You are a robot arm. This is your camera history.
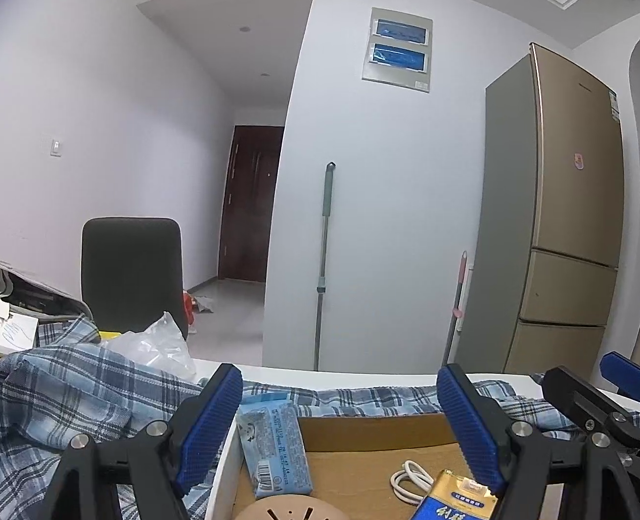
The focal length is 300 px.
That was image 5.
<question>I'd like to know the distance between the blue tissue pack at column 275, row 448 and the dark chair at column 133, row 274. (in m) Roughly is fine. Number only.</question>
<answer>0.84</answer>
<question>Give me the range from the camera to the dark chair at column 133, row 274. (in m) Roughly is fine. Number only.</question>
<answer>0.80</answer>
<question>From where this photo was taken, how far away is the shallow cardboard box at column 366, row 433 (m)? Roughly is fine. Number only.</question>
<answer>0.22</answer>
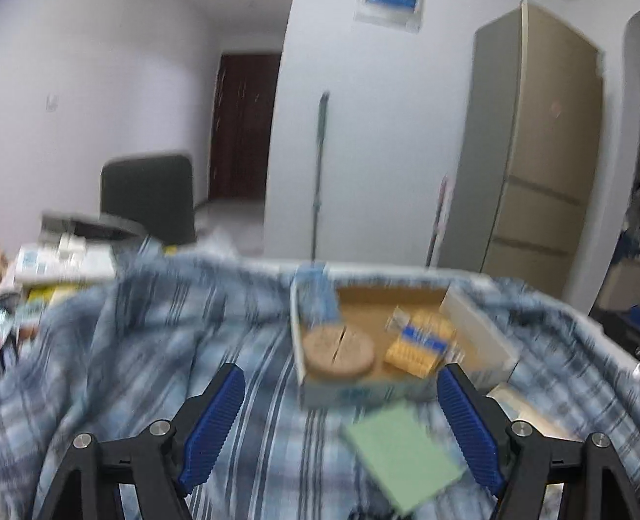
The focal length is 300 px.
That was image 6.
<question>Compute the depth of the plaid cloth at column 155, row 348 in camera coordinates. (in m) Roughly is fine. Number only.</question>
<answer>0.27</answer>
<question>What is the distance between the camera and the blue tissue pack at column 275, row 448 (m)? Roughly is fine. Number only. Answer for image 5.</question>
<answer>0.17</answer>
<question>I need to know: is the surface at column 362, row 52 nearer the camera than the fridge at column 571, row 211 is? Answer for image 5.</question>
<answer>no</answer>
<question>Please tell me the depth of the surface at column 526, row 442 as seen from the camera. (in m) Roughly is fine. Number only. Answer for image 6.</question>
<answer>0.06</answer>
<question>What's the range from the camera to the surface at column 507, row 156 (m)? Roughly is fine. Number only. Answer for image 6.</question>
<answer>0.93</answer>
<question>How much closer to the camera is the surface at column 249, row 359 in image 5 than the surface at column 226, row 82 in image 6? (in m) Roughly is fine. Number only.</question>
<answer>1.50</answer>
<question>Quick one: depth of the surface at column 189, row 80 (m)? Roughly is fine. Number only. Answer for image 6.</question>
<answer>2.66</answer>
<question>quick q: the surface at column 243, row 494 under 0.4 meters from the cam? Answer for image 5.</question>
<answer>yes</answer>
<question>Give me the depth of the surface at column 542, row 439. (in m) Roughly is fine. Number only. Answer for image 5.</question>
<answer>0.06</answer>
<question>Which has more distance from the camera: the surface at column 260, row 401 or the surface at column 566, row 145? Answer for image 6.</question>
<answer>surface at column 566, row 145</answer>
